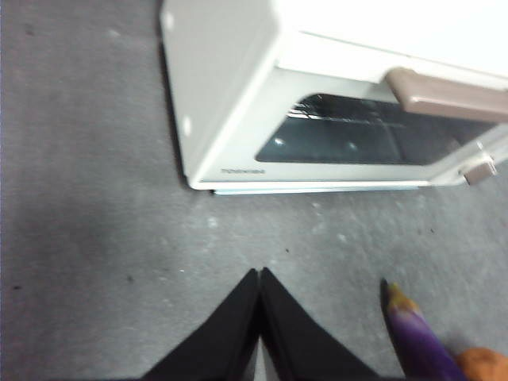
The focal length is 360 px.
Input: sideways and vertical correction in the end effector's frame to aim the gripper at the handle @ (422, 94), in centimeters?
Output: 9.4cm to the right; 4.9cm up.
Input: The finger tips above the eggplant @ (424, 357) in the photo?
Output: Yes.
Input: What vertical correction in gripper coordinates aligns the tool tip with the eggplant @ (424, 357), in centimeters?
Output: 19.4cm down.
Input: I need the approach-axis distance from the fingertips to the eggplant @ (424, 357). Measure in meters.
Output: 0.158m.
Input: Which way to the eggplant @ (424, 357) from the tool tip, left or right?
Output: Right.
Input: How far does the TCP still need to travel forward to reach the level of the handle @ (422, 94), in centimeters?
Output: 11.3cm.
